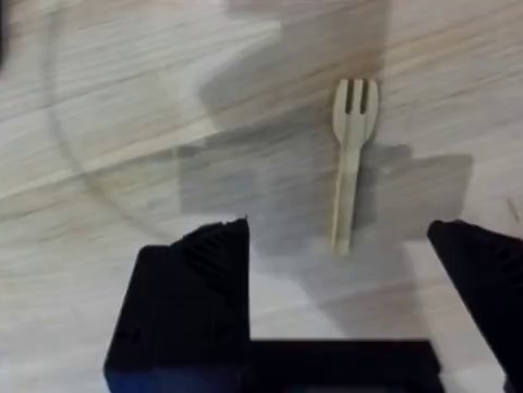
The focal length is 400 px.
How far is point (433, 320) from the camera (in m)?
0.292
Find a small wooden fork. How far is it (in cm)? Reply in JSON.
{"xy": [355, 108], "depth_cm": 23.5}
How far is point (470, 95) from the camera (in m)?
0.231
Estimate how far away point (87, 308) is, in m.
0.300
